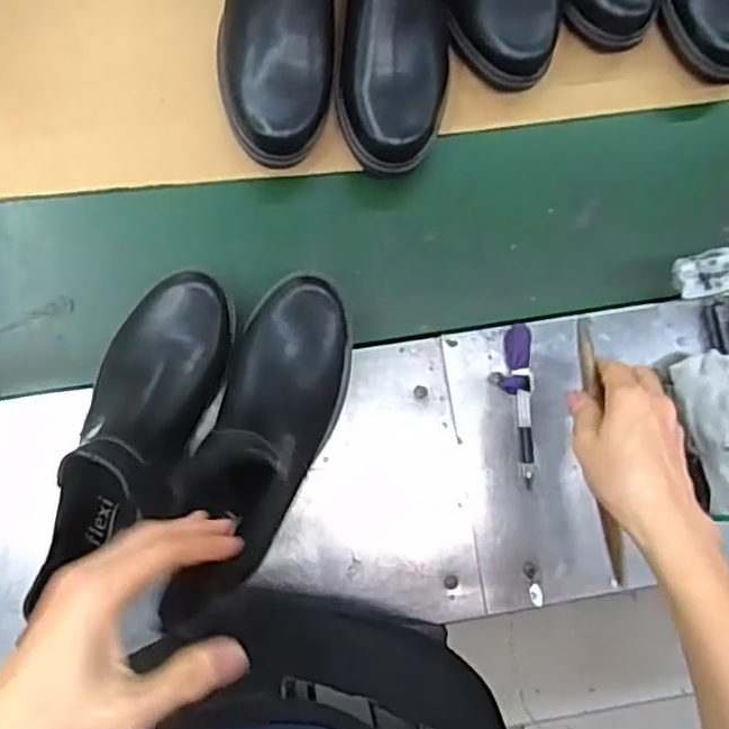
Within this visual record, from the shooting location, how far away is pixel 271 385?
0.506 metres

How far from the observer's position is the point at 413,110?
1.960 ft

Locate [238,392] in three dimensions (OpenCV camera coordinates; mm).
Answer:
(-92, 21, 497)

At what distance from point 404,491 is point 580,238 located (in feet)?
0.901

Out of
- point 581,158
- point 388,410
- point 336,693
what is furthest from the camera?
point 581,158

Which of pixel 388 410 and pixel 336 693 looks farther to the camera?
pixel 388 410

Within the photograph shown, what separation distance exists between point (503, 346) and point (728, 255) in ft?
0.621

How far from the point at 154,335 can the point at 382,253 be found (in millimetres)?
217

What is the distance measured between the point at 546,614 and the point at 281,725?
112.7 cm

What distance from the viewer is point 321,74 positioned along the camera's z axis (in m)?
0.578

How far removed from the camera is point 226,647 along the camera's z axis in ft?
1.082

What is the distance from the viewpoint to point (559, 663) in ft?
4.475

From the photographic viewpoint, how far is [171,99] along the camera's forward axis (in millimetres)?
606

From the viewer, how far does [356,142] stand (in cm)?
60.2

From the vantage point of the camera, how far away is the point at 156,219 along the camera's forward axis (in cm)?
59.3

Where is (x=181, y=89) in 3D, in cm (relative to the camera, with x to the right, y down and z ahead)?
(-16.3, -24.0, 60.6)

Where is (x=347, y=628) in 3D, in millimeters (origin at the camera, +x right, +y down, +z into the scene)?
(-14, 182, 485)

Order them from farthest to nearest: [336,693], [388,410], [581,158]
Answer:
[581,158]
[388,410]
[336,693]

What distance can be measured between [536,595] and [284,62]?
0.481m

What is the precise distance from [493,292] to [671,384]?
0.524 feet

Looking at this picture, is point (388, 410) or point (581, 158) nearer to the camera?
point (388, 410)

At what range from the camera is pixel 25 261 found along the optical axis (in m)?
0.578
